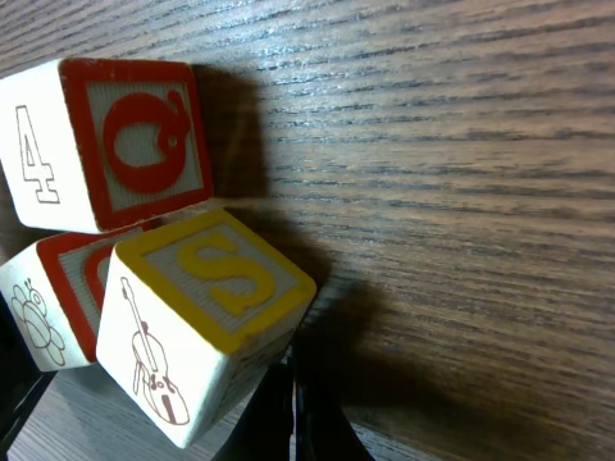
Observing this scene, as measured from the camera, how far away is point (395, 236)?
2.94 inches

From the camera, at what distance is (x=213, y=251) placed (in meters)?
0.08

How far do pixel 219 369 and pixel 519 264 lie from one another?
0.05 metres

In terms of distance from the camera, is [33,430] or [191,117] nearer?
[191,117]

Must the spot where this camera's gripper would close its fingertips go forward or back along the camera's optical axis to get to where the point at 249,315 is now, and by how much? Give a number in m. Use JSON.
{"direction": "back", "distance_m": 0.023}

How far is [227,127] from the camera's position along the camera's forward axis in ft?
0.29

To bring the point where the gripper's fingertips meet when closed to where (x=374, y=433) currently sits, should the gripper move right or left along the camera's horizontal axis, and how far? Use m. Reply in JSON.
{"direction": "right", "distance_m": 0.018}

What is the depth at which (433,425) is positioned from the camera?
0.270 ft

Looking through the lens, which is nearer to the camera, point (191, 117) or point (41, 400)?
point (191, 117)

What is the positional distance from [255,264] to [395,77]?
0.04 metres

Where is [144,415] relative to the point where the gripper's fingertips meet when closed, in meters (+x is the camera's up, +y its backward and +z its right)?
(-0.032, -0.052, -0.056)

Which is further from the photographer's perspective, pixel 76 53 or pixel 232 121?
pixel 76 53

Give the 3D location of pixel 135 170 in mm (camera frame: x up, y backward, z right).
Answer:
(11, -76, -32)

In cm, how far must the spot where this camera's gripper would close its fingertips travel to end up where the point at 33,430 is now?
21.2

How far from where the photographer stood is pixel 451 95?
6.3cm

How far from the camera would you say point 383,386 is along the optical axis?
86 millimetres

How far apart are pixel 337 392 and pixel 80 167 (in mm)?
70

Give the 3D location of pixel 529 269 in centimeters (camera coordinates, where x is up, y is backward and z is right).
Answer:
(-0.6, -6.4, 3.4)

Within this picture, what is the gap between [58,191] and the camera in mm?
73

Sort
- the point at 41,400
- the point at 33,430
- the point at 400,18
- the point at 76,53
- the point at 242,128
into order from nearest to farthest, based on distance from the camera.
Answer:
the point at 400,18, the point at 242,128, the point at 76,53, the point at 41,400, the point at 33,430

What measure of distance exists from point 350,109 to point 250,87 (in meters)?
0.02

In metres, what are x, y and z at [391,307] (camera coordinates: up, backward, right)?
(-0.015, -0.079, 0.016)

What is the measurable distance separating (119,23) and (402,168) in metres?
0.07

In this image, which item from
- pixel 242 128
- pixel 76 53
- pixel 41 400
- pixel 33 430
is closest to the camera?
pixel 242 128

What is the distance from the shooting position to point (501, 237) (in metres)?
0.07

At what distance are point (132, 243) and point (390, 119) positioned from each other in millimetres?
50

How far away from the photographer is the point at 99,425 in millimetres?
172
